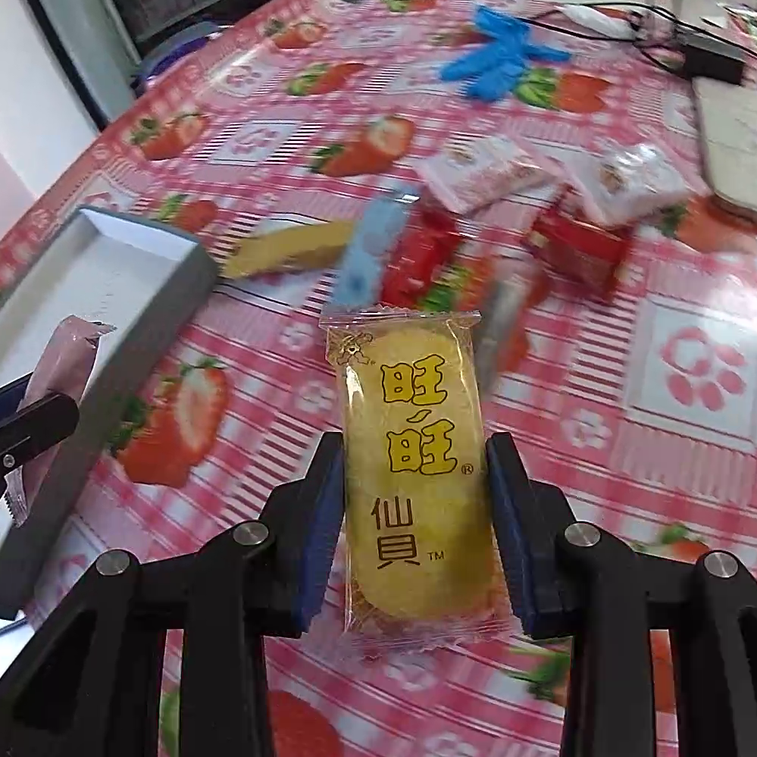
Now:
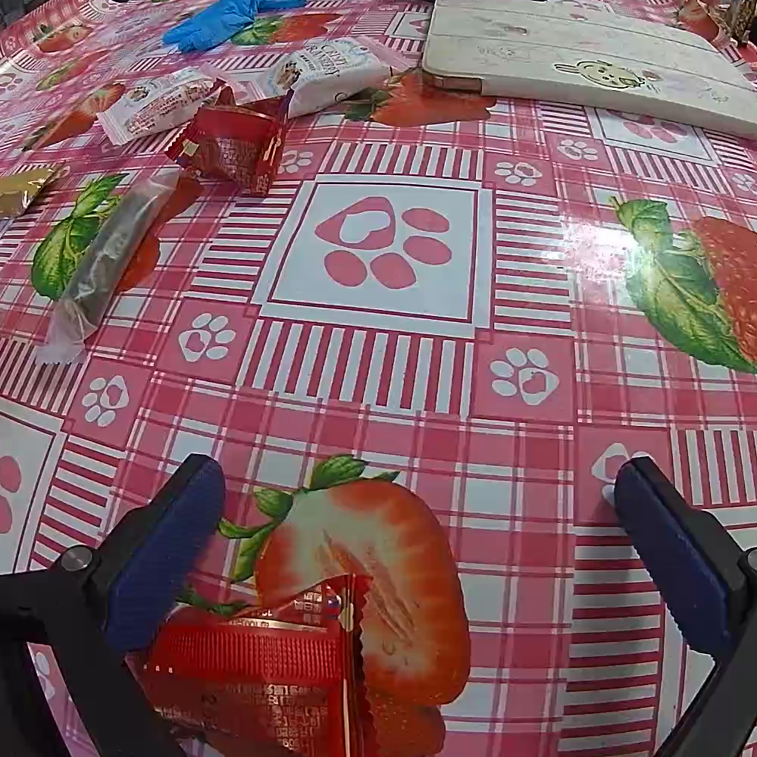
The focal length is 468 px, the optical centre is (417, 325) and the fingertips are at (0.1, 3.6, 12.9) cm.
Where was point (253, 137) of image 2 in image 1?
[610, 257]
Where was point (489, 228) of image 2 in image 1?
out of view
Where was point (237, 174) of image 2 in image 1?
[592, 283]
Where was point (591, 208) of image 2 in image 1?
out of view
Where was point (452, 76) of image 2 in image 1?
[737, 204]
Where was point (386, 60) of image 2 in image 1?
[683, 175]
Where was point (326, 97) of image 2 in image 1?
[645, 209]
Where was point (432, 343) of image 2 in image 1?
[731, 454]
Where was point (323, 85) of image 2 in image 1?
[644, 200]
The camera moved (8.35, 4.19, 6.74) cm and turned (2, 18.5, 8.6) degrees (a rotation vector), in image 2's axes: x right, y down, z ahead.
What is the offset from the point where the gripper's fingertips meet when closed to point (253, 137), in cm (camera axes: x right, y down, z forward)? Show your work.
Match in image 1: (610, 257)
Lens distortion: too large to triangulate
Estimated depth ≈ 17.0 cm
Right of the camera ≈ -6.6 cm
Down from the camera ≈ -7.6 cm
Offset = (right, down, depth) - fingertips = (-6.6, -7.6, 17.0) - (0.1, 3.6, 12.9) = (-6.7, -11.2, 4.1) cm
Would closing now pinch that exact spot? no
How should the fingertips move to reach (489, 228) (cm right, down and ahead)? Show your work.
Match in image 1: out of view, so can't triangulate
Estimated depth ≈ 16.5 cm
Right of the camera = (x - centre x) * depth / focal length = (489 - 417) * 16.5 / 468 = 2.5 cm
Down from the camera = (y - centre y) * depth / focal length = (228 - 325) * 16.5 / 468 = -3.4 cm
Offset = (right, down, depth) - fingertips = (2.5, -3.4, 16.5) - (0.1, 3.6, 12.9) = (2.4, -7.0, 3.6) cm
Would closing now pinch that exact spot? no
